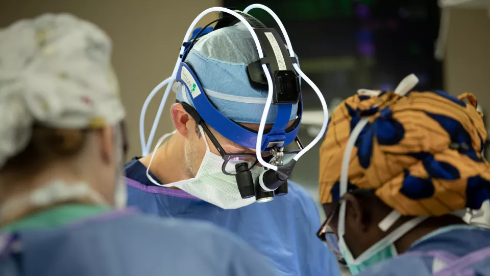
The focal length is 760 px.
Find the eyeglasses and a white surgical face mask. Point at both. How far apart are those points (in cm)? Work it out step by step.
Eyeglasses: pixel (242, 157), depth ≈ 113.6 cm
White surgical face mask: pixel (211, 181), depth ≈ 118.5 cm
Difference across the image ≈ 6.2 cm
Depth difference = 118.5 - 113.6 = 4.9 cm
Straight-line distance = sqrt(difference across the image^2 + depth difference^2) = sqrt(6.2^2 + 4.9^2) = 7.9 cm
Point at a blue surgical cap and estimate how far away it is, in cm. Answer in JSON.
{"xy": [229, 75], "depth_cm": 111.7}
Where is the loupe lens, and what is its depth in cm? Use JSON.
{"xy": [244, 181], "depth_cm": 111.7}
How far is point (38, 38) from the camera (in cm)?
78.5
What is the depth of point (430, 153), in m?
0.940
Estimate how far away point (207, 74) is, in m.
1.134
